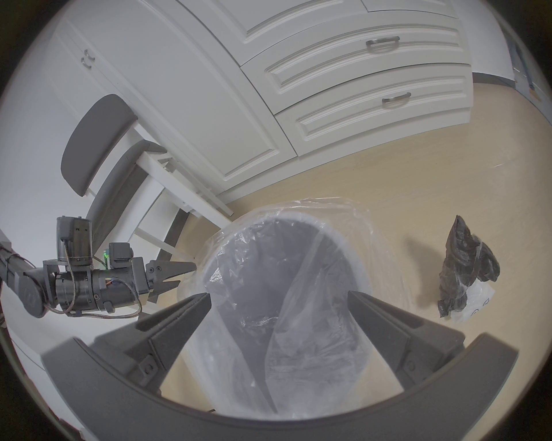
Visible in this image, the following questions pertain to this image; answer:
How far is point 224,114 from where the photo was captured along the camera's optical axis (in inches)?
16.56

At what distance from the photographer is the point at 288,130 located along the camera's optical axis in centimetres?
46.2

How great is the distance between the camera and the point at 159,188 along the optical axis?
0.740 feet

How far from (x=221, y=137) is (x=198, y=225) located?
612mm

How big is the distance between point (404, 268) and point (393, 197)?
0.194 meters

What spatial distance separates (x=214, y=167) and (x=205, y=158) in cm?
5.6

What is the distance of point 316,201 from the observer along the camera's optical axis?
48.3 cm

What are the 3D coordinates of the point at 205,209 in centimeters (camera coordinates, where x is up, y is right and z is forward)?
(2.4, -14.6, 29.1)

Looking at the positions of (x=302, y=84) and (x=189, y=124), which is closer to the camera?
(x=302, y=84)

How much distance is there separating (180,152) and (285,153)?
0.449 metres

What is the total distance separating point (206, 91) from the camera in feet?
1.149

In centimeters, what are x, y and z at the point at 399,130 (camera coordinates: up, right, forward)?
(33.0, 45.1, 39.2)

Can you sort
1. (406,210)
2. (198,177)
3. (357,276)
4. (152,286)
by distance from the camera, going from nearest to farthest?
(357,276) < (152,286) < (406,210) < (198,177)

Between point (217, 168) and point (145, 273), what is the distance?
561 mm

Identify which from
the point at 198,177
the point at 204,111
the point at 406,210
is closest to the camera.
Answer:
the point at 406,210

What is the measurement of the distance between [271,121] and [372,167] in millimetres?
371

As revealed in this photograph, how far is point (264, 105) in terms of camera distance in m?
0.395

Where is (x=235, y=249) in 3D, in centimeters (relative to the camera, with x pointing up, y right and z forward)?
(-4.1, -5.8, 20.6)

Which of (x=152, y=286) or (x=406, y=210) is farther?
(x=406, y=210)

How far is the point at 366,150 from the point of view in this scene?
0.482m

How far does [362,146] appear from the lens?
0.482 metres

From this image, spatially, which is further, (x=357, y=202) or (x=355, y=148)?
(x=355, y=148)

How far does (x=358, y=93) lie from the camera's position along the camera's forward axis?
1.071 feet
